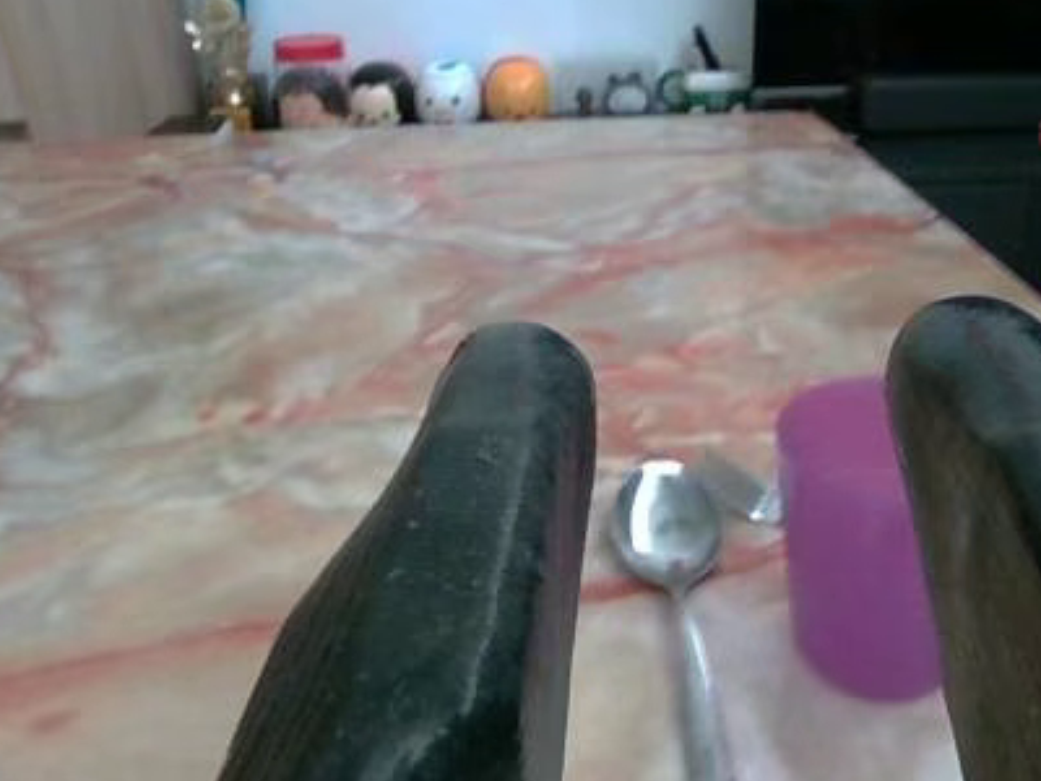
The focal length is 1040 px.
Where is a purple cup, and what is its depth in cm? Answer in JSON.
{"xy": [862, 628], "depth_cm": 31.5}
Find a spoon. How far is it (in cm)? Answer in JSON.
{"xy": [667, 529], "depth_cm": 38.8}
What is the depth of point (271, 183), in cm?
85.4
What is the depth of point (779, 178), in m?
0.868
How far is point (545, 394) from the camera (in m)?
0.090
